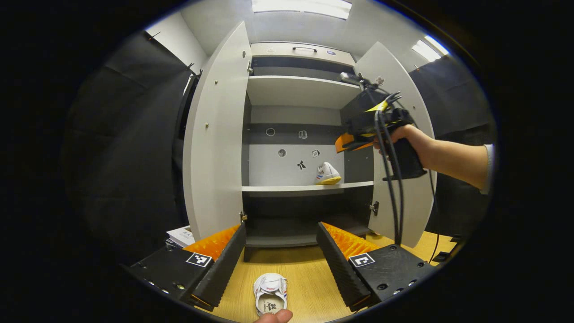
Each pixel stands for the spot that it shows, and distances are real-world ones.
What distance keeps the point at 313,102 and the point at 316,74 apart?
0.182 metres

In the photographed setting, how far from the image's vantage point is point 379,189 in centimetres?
38.3

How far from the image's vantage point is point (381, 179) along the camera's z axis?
0.377m

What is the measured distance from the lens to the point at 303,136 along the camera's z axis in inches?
25.65

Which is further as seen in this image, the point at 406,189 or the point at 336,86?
the point at 336,86

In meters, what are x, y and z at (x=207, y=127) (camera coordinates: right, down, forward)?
(-0.118, -0.061, 0.187)

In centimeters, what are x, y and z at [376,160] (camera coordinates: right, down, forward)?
(29.9, -0.9, 40.6)

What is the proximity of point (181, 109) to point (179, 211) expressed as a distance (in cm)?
79.1

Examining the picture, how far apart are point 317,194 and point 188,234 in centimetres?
57.4

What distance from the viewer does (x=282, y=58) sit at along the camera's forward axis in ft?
1.536

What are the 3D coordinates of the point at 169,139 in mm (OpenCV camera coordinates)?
(-739, -171, 670)

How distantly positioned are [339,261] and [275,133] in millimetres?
618

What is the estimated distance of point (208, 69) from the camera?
6.03 inches

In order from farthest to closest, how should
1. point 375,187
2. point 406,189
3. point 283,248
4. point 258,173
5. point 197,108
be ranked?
1. point 258,173
2. point 283,248
3. point 375,187
4. point 406,189
5. point 197,108

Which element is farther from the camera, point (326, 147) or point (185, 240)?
point (326, 147)

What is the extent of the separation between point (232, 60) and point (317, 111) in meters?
0.509

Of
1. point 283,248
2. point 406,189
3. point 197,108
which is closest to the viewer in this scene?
point 197,108

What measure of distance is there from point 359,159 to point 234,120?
48.1 cm

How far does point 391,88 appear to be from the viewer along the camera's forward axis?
0.946 feet

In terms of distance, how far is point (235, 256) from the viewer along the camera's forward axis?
9.6 cm

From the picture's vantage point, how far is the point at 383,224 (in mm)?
331

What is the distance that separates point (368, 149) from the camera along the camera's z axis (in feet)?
1.501

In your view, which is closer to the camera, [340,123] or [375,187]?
[375,187]
